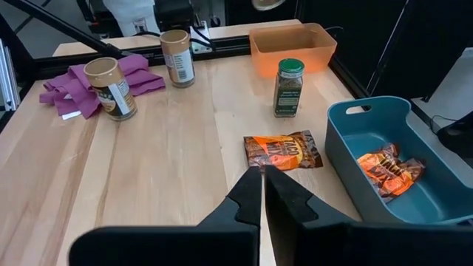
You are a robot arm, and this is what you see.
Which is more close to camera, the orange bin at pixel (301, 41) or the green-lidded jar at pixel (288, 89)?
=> The green-lidded jar.
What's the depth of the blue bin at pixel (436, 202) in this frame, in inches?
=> 13.3 in.
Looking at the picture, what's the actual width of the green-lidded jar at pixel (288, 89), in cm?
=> 4.4 cm.
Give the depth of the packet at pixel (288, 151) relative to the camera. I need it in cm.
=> 40.0 cm.
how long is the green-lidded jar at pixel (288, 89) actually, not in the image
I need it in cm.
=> 11.2 cm.
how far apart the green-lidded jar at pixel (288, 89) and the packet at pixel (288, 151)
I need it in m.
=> 0.111 m.
